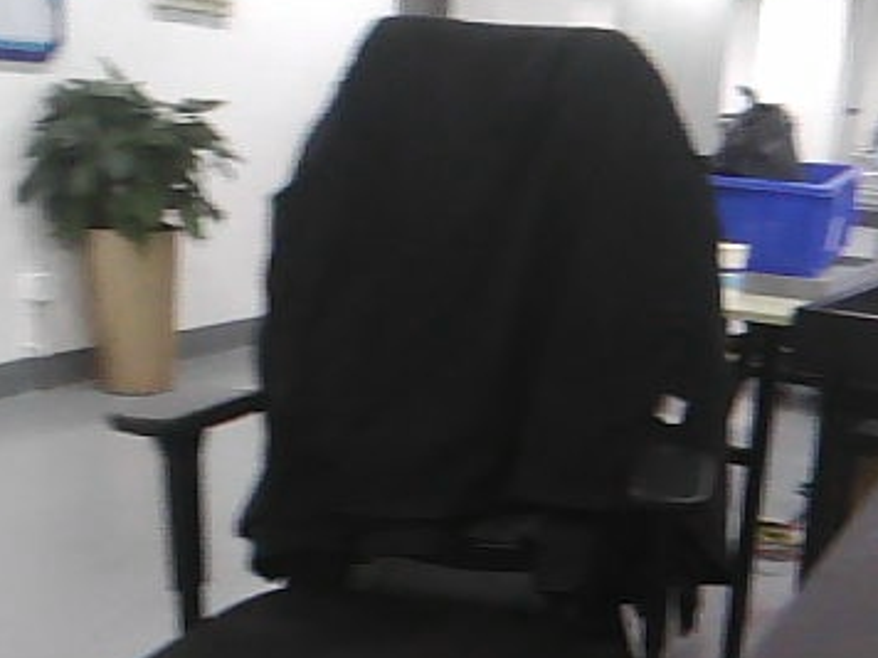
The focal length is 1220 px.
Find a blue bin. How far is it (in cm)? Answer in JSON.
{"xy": [795, 223], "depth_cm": 202.2}
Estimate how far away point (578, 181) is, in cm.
133.8
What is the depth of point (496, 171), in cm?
132.6
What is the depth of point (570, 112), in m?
1.325
